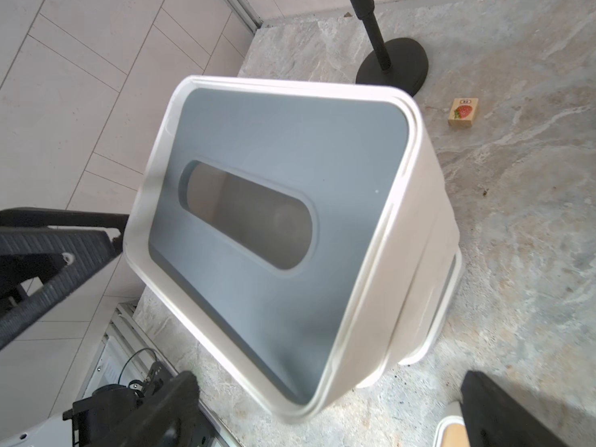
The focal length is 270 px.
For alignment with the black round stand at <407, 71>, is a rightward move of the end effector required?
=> Yes
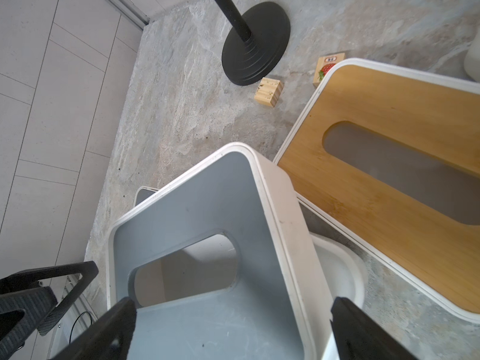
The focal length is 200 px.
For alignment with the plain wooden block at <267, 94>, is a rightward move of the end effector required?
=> Yes
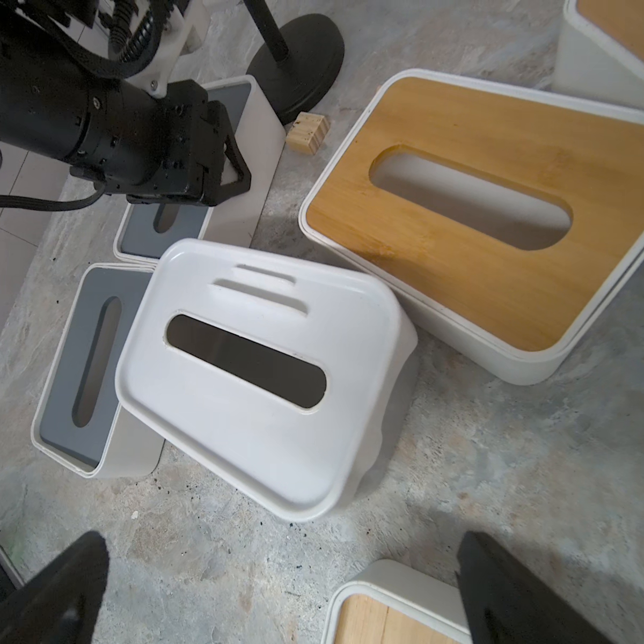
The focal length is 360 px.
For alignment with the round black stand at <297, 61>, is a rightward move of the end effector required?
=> Yes
